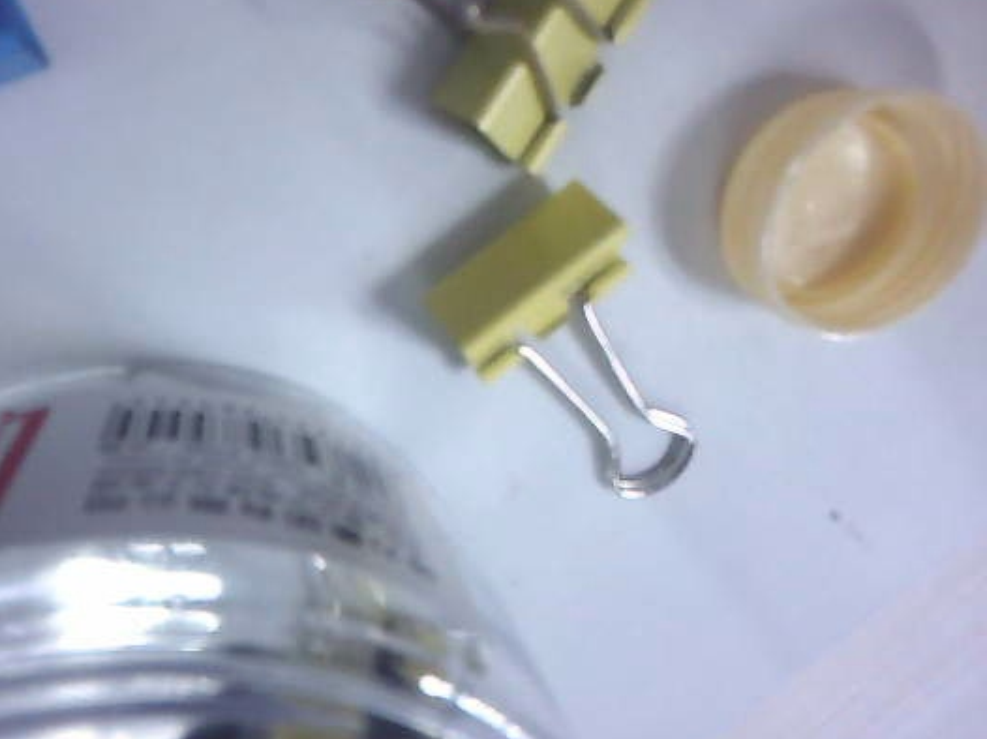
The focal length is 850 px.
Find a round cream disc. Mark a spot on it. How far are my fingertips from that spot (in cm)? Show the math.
Where the fingertips would meet: at (319, 679), depth ≈ 9.5 cm
Round cream disc: at (856, 211), depth ≈ 12.0 cm
Forward = object depth - fingertip depth = 12.0 - 9.5 = 2.5 cm
Right of the fingertips ≈ 7.3 cm
Down from the fingertips ≈ -5.6 cm
Straight-line distance = √(forward² + right² + down²) = √(2.5² + 7.3² + (-5.6)²) = 9.5 cm
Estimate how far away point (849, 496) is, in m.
0.14
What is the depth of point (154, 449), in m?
0.09
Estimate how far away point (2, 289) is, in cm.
10.4
